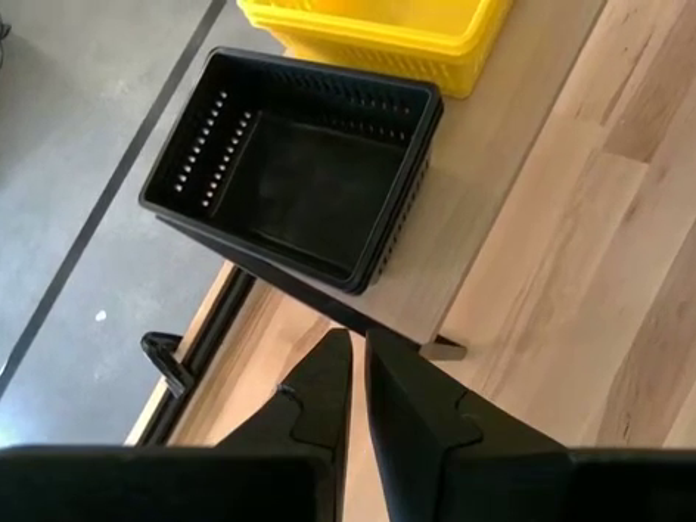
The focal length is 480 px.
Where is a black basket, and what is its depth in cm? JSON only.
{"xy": [291, 167], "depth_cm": 34.5}
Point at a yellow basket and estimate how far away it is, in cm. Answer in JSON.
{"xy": [418, 39], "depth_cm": 26.2}
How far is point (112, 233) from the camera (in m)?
1.783
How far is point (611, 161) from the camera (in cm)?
39.8
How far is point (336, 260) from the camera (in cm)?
31.5
